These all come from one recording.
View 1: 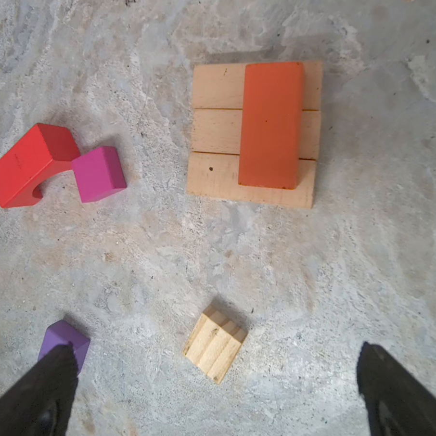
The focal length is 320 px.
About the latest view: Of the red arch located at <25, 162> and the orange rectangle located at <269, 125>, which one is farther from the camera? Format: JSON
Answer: {"result": "red arch"}
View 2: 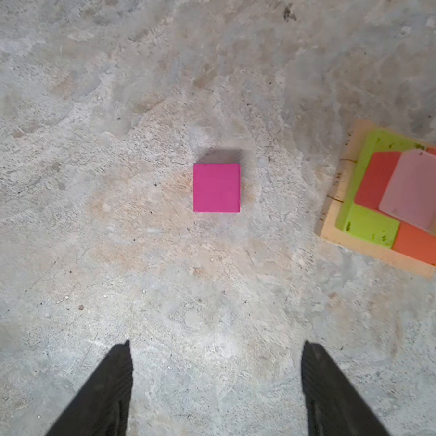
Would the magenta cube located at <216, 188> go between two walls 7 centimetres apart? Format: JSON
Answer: {"result": true}
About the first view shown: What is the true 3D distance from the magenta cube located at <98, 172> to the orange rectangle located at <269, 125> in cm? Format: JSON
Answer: {"result_cm": 12.3}
